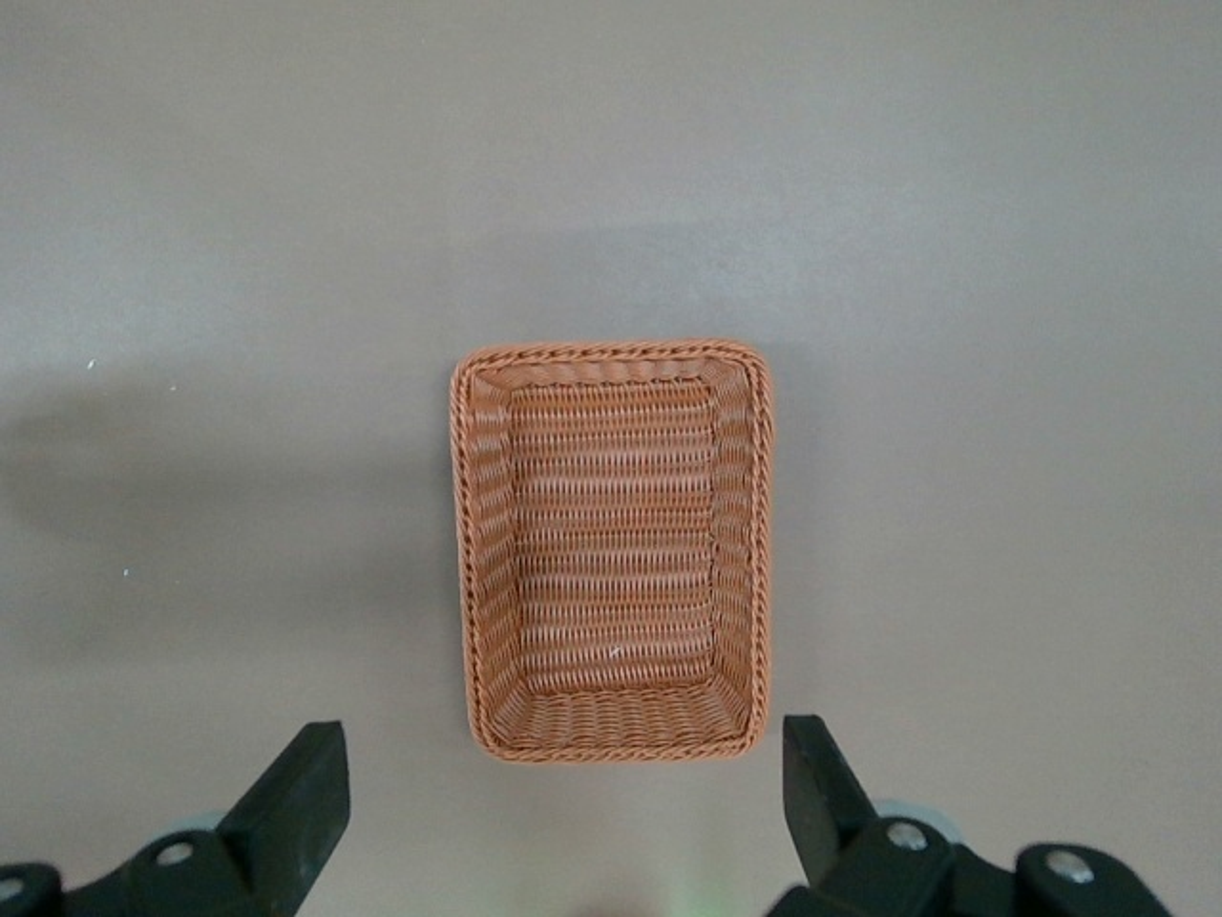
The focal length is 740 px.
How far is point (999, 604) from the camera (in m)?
0.631
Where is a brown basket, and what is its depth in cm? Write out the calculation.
Location: (613, 463)
Edge pixels: (609, 344), (620, 759)
Apparent span = √((620 − 609)² + (759 − 344)²) = 415 px
Real span ≈ 32.8 cm
Distance from the camera = focal length × real span ÷ apparent span = 740 × 32.8 ÷ 415 = 58.5 cm
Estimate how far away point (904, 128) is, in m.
0.574
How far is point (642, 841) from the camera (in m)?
0.670
